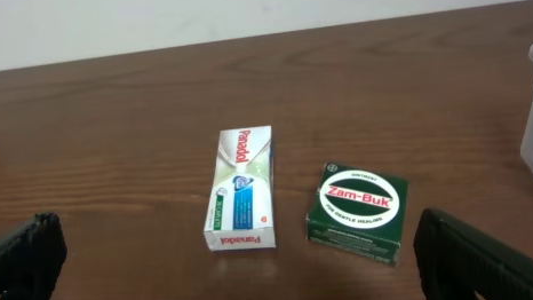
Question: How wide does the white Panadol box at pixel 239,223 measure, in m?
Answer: roughly 0.047 meters

